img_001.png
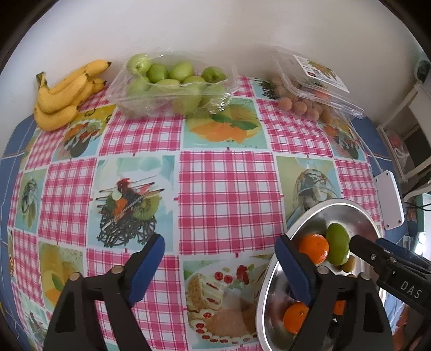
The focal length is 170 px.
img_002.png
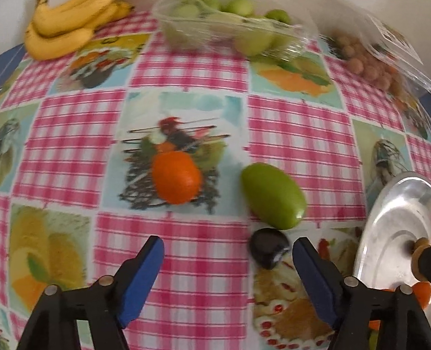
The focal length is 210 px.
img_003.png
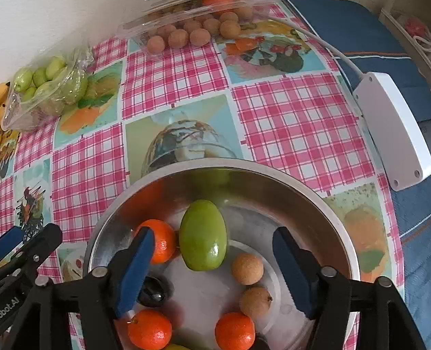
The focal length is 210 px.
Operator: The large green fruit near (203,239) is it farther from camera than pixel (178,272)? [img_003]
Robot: no
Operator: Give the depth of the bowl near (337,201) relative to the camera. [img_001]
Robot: Its depth is about 17.1 cm.
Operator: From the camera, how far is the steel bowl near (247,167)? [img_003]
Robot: Around 15.5 cm.
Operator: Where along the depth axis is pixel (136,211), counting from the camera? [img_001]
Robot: 17.5 cm or so.
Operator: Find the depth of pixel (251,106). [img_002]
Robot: Somewhere near 19.6 cm.
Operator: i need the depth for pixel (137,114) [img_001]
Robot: It's 20.0 cm away.
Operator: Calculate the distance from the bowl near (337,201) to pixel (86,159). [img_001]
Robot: Roughly 35.4 cm.
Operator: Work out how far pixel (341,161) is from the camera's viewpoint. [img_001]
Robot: Looks like 23.4 cm.
